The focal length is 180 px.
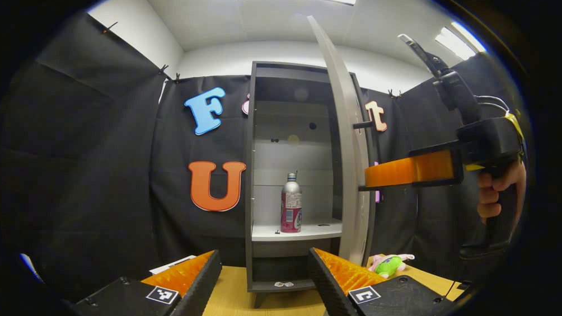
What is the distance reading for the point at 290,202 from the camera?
46.6cm

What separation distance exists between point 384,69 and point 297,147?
6.014ft

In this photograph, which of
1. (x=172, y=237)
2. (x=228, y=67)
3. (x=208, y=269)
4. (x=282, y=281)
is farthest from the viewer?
(x=228, y=67)

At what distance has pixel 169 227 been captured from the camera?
2.452ft

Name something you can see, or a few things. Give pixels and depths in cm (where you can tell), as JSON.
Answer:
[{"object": "pink label", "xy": [291, 203], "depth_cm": 46.5}, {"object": "pale door", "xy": [351, 155]}, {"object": "grey cabinet", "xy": [250, 183], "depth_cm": 43.6}]

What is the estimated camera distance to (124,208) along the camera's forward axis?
1.874ft

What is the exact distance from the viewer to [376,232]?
89.2 cm

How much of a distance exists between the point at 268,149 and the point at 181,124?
59.6 centimetres

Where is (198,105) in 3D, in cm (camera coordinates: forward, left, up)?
(97.5, 49.2, 37.3)

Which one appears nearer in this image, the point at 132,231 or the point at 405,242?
the point at 132,231

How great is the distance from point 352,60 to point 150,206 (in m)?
2.27

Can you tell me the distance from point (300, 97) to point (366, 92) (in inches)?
29.02

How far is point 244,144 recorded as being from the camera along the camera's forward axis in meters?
0.92

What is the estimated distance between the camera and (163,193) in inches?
30.64

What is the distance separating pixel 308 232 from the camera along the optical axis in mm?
457

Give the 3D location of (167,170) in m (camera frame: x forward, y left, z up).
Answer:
(0.816, 0.605, -0.063)

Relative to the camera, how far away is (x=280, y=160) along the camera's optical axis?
704mm

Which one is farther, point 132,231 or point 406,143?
point 406,143
